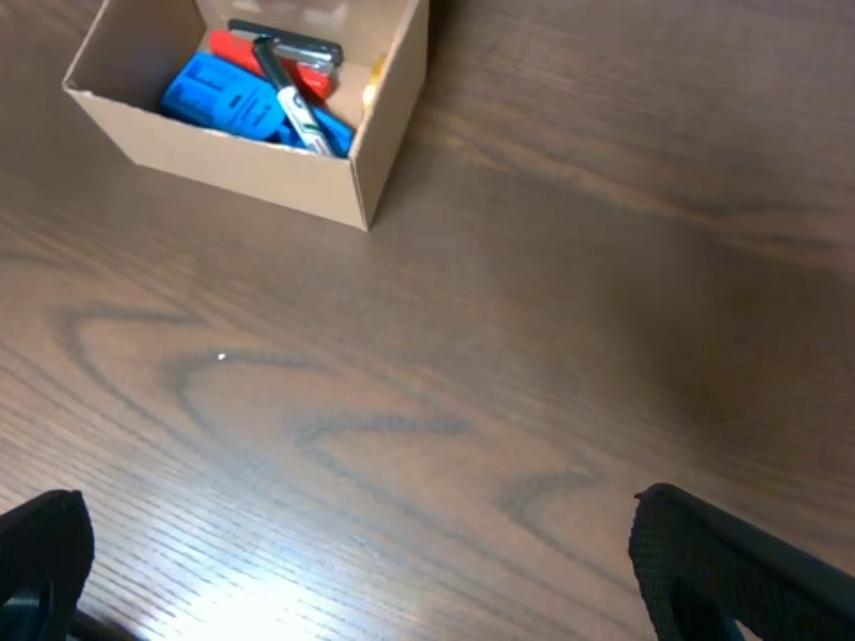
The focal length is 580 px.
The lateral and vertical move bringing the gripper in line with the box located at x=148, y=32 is 14.8 centimeters to the left and 8.6 centimeters up.
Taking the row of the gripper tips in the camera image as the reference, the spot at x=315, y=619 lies below it.
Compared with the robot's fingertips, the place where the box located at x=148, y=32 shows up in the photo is higher.
